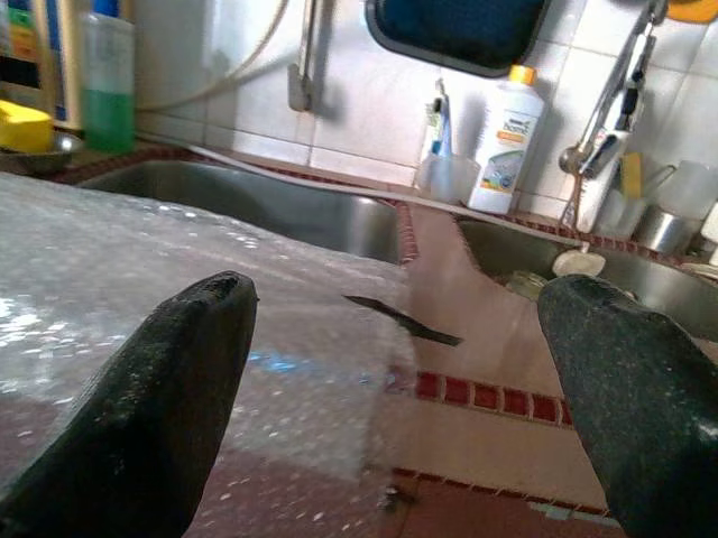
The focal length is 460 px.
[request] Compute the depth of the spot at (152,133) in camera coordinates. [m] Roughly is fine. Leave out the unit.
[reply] 0.77
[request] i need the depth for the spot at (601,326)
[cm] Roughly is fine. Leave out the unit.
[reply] 8
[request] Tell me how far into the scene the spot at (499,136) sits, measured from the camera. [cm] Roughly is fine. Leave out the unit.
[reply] 69
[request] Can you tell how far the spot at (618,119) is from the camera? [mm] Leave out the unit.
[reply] 569
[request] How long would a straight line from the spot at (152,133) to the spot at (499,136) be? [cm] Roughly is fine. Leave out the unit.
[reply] 57
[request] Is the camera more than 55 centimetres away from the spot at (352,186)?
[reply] Yep
